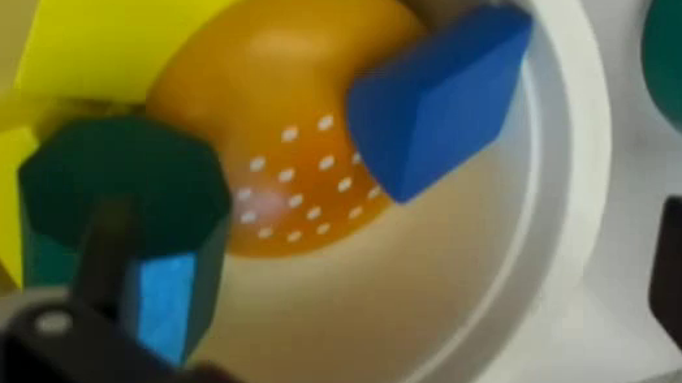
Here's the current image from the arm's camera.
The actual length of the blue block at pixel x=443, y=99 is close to 3.9 centimeters.
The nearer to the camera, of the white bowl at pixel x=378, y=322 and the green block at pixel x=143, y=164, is the green block.
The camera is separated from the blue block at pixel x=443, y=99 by 18.0 centimeters.
